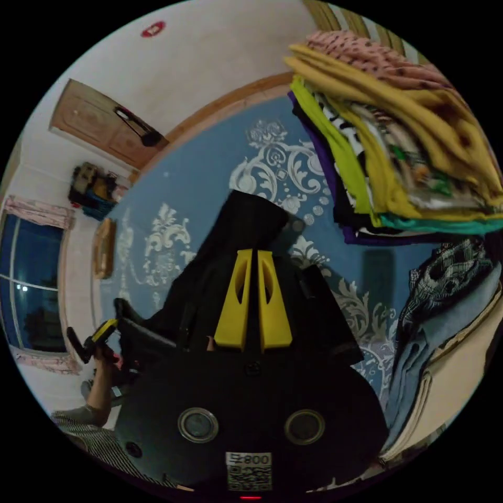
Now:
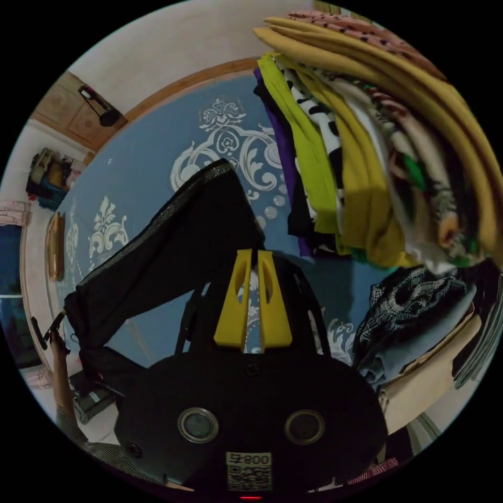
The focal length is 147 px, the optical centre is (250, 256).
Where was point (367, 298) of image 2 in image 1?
[406, 282]
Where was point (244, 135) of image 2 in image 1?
[289, 150]
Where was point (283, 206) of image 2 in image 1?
[328, 204]
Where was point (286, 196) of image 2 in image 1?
[329, 197]
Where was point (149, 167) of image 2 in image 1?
[208, 178]
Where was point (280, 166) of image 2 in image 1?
[322, 173]
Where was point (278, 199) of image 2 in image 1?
[323, 200]
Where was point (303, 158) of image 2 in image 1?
[340, 162]
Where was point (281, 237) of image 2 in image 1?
[328, 230]
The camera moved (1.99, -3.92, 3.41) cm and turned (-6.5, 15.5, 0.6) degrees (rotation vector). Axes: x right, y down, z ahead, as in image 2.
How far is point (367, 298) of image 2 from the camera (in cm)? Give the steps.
Match in image 1: (406, 282)
Lens distortion: too large to triangulate
Depth by eye ~ 15.9 cm
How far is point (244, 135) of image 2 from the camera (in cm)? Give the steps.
Match in image 1: (289, 150)
Lens distortion: too large to triangulate
Depth by eye ~ 19.0 cm
